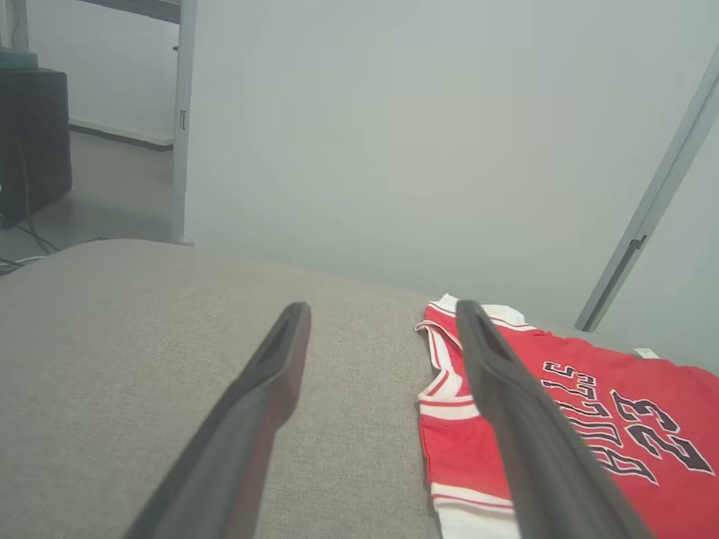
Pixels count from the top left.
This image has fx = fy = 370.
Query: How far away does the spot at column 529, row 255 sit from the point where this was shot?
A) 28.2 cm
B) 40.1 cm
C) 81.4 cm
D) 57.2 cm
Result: C
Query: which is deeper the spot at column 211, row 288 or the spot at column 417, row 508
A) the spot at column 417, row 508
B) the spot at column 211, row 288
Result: B
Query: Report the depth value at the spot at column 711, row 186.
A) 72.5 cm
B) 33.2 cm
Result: A
